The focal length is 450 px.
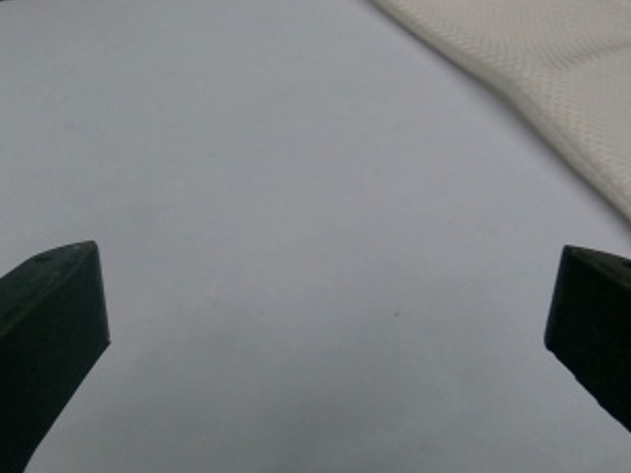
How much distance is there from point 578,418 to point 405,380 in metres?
0.053

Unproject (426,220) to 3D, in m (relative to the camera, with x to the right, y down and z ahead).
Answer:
(0.047, -0.007, 0.196)

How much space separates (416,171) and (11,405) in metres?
0.187

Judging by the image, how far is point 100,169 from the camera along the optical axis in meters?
0.210

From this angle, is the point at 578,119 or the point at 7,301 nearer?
the point at 7,301

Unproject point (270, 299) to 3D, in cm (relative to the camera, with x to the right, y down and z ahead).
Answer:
(-1.7, 2.4, 16.9)

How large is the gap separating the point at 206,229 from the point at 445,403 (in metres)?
0.112

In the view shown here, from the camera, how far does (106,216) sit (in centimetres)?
19.2

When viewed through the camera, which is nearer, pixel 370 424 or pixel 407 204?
pixel 370 424

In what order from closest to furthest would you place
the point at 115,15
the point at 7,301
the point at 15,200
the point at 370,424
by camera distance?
the point at 7,301 → the point at 370,424 → the point at 15,200 → the point at 115,15

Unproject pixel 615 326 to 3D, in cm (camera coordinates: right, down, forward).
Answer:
(5.1, 1.6, 8.1)

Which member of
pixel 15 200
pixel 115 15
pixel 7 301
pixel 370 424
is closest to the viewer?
pixel 7 301

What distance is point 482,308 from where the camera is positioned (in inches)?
6.68

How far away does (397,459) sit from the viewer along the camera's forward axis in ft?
0.447

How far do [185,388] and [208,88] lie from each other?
0.566 ft

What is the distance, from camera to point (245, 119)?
0.235 m

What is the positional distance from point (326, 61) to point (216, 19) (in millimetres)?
91

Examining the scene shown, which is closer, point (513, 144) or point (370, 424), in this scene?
point (370, 424)

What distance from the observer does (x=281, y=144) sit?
0.736 ft

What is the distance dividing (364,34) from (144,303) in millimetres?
214

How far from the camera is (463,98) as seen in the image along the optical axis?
0.244 metres

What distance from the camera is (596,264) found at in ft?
0.280

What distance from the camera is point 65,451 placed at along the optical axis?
0.435 feet
